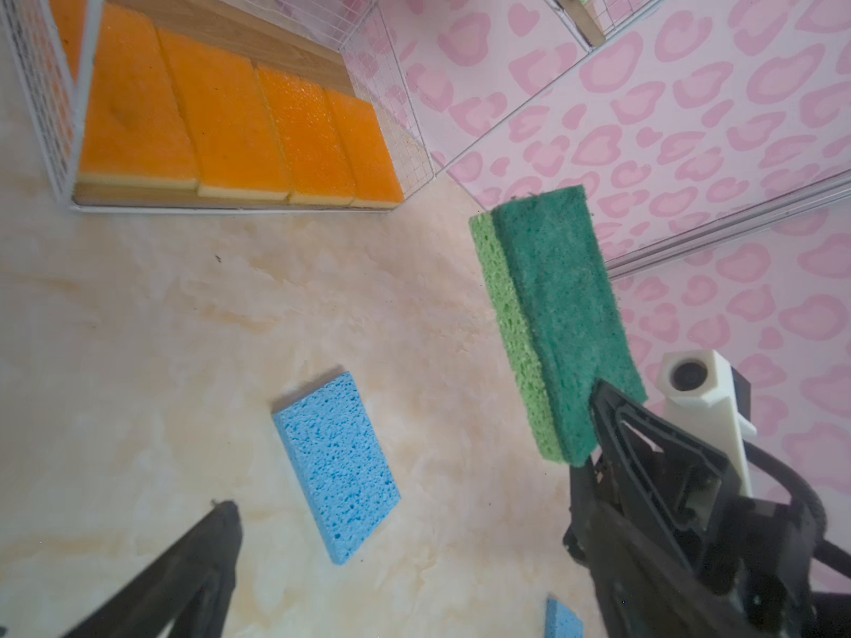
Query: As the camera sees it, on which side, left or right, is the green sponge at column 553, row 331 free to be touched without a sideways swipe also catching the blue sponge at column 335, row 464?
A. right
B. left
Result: A.
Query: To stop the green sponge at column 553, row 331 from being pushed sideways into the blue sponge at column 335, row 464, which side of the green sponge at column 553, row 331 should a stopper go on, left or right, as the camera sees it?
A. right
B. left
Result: B.
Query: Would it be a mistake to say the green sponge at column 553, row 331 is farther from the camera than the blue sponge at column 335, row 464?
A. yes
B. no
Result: A.
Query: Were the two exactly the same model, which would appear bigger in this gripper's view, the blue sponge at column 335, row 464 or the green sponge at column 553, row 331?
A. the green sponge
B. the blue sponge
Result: A.
